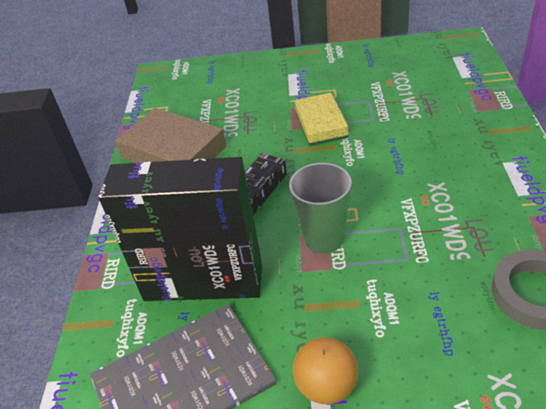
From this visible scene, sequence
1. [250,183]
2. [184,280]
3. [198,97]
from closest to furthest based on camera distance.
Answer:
[184,280]
[250,183]
[198,97]

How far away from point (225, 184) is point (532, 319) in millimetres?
409

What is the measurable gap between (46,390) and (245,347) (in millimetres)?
258

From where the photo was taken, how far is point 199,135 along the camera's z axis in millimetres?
1019

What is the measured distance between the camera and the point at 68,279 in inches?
83.19

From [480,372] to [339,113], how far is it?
0.524 m

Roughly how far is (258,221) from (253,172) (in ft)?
0.283

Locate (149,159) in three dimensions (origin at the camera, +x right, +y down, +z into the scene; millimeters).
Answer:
(-215, -79, 1011)

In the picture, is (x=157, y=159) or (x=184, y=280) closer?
(x=184, y=280)

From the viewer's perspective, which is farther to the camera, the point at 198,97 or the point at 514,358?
the point at 198,97

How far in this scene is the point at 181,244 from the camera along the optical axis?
2.392 ft

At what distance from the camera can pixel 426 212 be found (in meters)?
0.883

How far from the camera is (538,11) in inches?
89.47

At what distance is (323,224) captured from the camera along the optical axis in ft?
2.598

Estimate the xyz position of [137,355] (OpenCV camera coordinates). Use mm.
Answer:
(-174, 194, 743)

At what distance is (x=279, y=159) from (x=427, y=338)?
38.3 centimetres

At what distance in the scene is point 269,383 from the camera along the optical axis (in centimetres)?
69.6

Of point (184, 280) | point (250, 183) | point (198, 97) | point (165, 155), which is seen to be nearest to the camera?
point (184, 280)

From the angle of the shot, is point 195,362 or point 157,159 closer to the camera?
point 195,362

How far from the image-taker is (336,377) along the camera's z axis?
25.06 inches

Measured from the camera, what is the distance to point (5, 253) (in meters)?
2.248

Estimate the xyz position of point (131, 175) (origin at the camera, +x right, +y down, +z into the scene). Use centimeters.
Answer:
(-17.1, -3.5, 69.9)

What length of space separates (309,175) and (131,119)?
484mm
